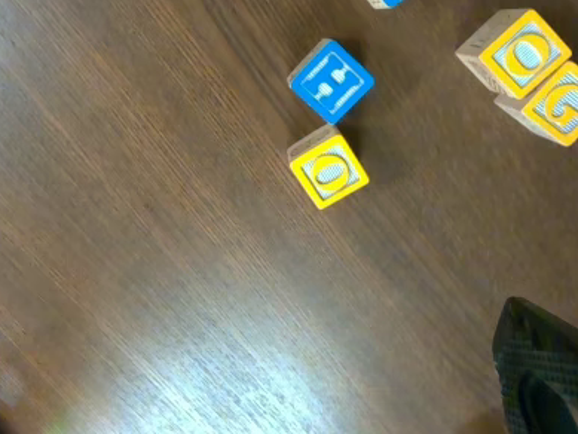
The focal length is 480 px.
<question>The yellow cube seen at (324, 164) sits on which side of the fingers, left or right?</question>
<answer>Right.</answer>
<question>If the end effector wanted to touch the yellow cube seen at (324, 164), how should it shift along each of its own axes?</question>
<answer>Right: 49 millimeters; down: 34 millimeters; forward: 150 millimeters.</answer>
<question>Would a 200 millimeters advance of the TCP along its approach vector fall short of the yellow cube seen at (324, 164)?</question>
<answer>No.</answer>
